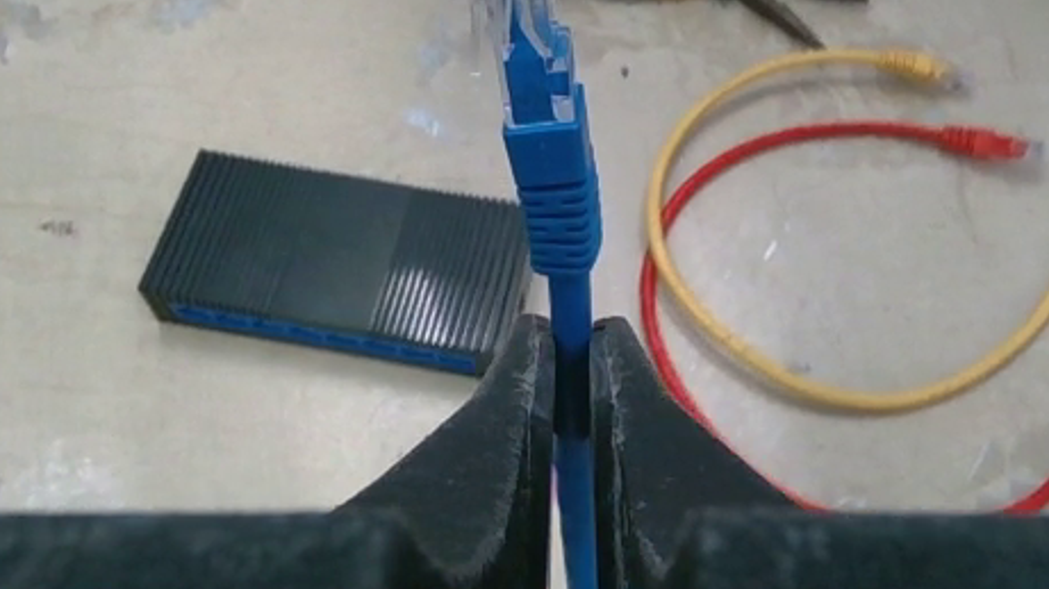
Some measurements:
Input: which way does the red plug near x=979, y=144 need to move to get to the black ribbed switch box near x=315, y=258? left or right?
Output: left
Input: Tell me whether the black ribbed switch box near x=315, y=258 needs to go down or up in the image to reach the red plug.
Output: up
Input: Looking at the gripper camera image, is the black ribbed switch box near x=315, y=258 narrower than 15 cm?
Output: yes
